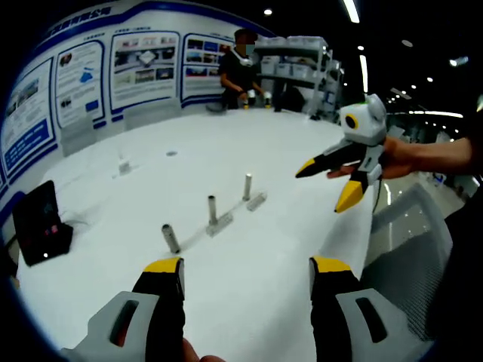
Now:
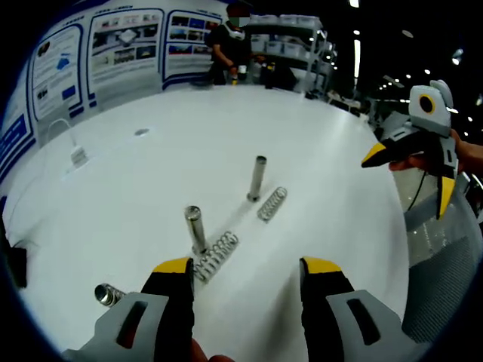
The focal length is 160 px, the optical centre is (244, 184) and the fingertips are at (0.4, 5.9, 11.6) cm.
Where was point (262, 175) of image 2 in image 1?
[249, 184]
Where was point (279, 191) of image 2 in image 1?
[262, 195]
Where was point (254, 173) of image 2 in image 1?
[245, 183]
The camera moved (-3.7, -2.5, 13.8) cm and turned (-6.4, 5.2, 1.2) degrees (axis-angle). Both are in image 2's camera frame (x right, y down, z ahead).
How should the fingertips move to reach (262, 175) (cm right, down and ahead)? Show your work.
Same point in image 1: (249, 184)
Lens distortion: small
Corrected for the turn = (249, 184) rotated by (6.4, -5.2, -1.2) degrees = (234, 166)
Shift in x = 234 - 262 = -28 px
Pixels from centre = 234 - 244 = -10 px
Depth = (focal length * move right - pixels from centre * move ahead) / shift = (160 * (-3.7) - (-10) * 13.8) / (-28) = (-592 - (-138)) / (-28) = -454 / (-28) = 16.2 cm
Right of the camera = (x - centre x) * depth / focal length = (262 - 244) * 16.2 / 160 = 1.8 cm
Down from the camera = (y - centre y) * depth / focal length = (175 - 184) * 16.2 / 160 = -0.9 cm
From the fingertips = (right, down, depth) - fingertips = (1.8, -0.9, 16.2) - (0.4, 5.9, 11.6) = (1.4, -6.8, 4.6) cm
Between the fingers? no
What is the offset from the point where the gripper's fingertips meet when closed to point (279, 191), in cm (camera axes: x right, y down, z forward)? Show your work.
Same point in image 1: (262, 195)
Lens distortion: small
Corrected for the turn = (262, 195) rotated by (6.4, -5.2, -1.2) degrees = (247, 177)
Shift in x = 247 - 279 = -32 px
Pixels from centre = 247 - 244 = 3 px
Depth = (focal length * move right - pixels from centre * move ahead) / shift = (160 * (-3.7) - 3 * 13.8) / (-32) = (-592 - 41.4) / (-32) = -633.4 / (-32) = 19.8 cm
Right of the camera = (x - centre x) * depth / focal length = (279 - 244) * 19.8 / 160 = 4.3 cm
Down from the camera = (y - centre y) * depth / focal length = (191 - 184) * 19.8 / 160 = 0.9 cm
From the fingertips = (right, down, depth) - fingertips = (4.3, 0.9, 19.8) - (0.4, 5.9, 11.6) = (3.9, -5.0, 8.2) cm
Between the fingers? no
